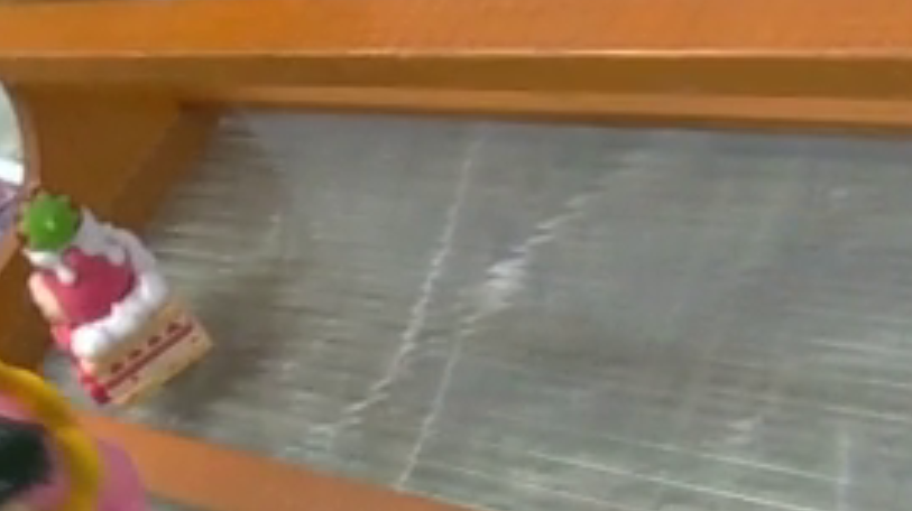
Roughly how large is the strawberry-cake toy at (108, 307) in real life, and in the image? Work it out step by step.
True size ≈ 7.4 cm
Endpoints: (34, 195), (159, 383)
Size in the image = sqrt((159 - 34)^2 + (383 - 195)^2) = 226 px
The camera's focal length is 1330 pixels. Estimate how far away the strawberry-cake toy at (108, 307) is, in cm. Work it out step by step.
Distance from the camera = focal length * true size / size in the image = 1330 * 7.4 / 226 = 43.5 cm
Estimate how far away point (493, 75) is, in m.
0.236
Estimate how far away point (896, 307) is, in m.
0.352
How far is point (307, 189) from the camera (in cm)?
49.9
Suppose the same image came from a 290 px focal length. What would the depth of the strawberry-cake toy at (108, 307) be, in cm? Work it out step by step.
Distance from the camera = focal length * true size / size in the image = 290 * 7.4 / 226 = 9.5 cm
